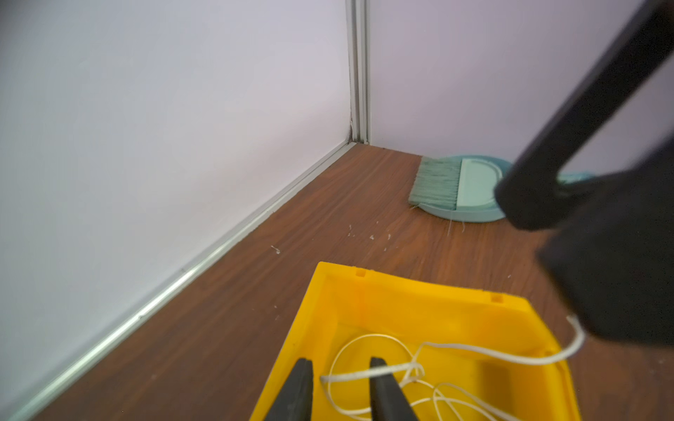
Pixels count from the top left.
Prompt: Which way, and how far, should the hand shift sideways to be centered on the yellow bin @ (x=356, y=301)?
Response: right 1.6 cm

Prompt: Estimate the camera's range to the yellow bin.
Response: 20.0 cm

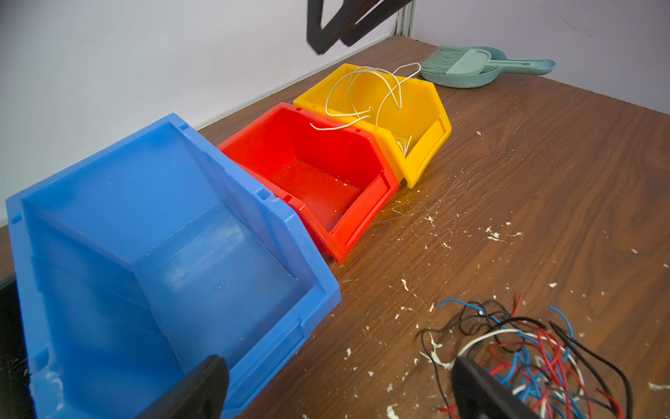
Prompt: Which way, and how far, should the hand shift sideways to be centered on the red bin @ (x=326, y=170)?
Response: left 1.2 cm

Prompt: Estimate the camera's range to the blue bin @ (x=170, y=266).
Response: 27.7 cm

